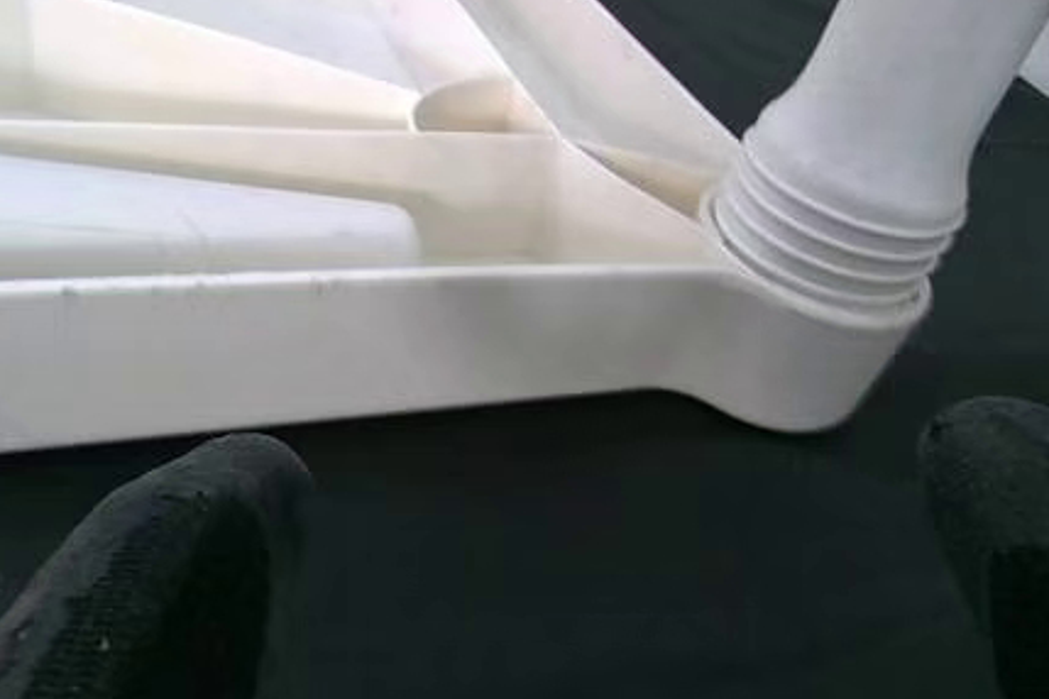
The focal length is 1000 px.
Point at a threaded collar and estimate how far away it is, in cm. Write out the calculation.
Location: (832, 221)
Opposite edges: (708, 202), (926, 281)
Apparent span = √((926 − 708)² + (281 − 202)²) = 232 px
Physical span ≈ 5.0 cm
Depth = focal length × physical span ÷ apparent span = 1000 × 5.0 ÷ 232 = 21.6 cm
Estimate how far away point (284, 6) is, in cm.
34.9
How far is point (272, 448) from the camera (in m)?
0.098
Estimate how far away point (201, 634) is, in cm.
7.4
